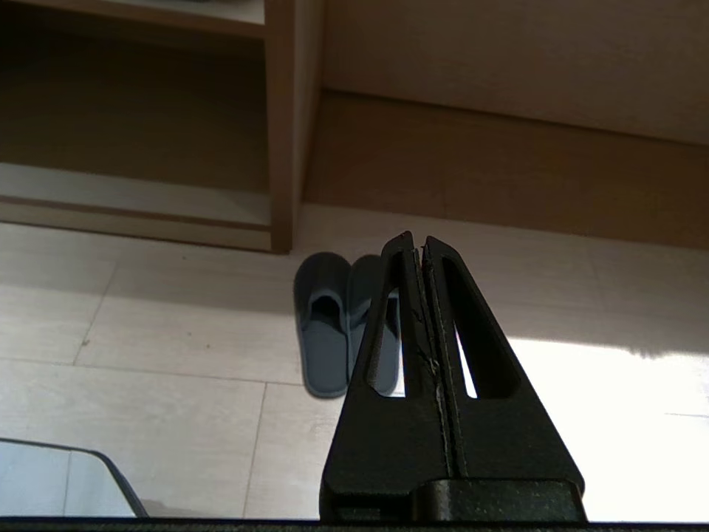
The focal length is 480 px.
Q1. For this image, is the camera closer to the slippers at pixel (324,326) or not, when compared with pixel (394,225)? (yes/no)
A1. yes

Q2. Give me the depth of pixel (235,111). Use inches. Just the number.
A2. 38.8

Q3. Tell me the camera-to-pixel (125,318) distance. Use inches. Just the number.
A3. 30.9

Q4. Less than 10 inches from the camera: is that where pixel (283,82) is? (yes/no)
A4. no

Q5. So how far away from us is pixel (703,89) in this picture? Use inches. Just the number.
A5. 43.9

